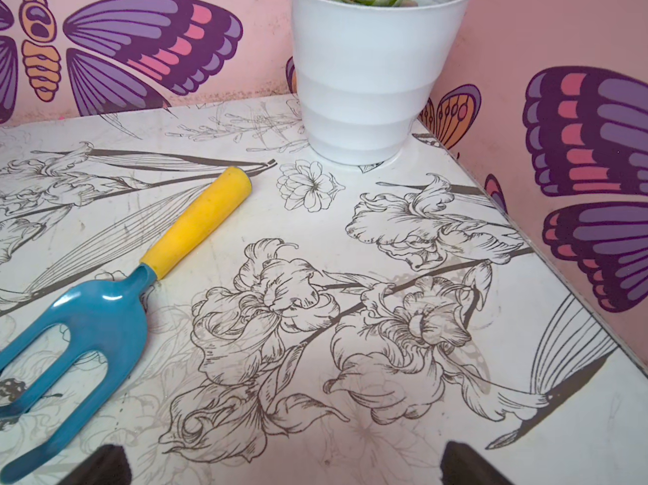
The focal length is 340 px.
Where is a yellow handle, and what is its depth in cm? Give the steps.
Position in the image: (230, 189)
Edges: (151, 267), (245, 174)
Size in the image = √((245 − 151)² + (267 − 174)²) = 132 px
Real size ≈ 9.5 cm
Depth = focal length × real size ÷ size in the image = 340 × 9.5 ÷ 132 = 24.5 cm
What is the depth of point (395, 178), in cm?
28.9
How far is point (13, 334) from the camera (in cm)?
20.1
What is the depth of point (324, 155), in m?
0.302
